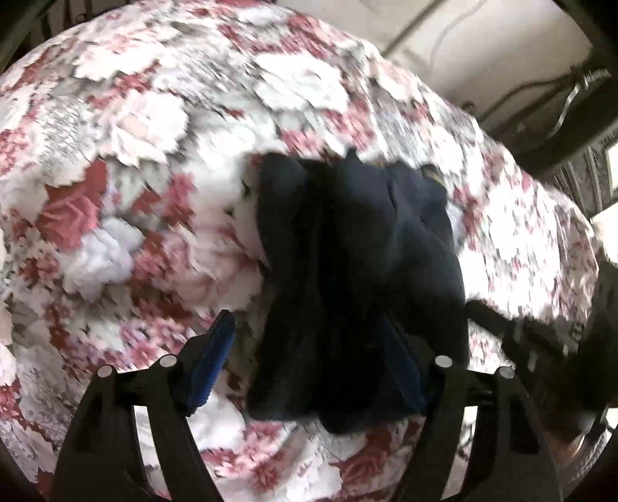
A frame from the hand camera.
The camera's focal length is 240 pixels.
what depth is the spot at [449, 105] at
28.2 centimetres

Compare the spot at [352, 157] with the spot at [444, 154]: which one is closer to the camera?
the spot at [352, 157]

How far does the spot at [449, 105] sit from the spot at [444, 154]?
13.8 centimetres

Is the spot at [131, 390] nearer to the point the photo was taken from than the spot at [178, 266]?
yes

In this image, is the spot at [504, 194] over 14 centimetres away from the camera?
yes

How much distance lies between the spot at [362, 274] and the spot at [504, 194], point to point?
36.2 centimetres

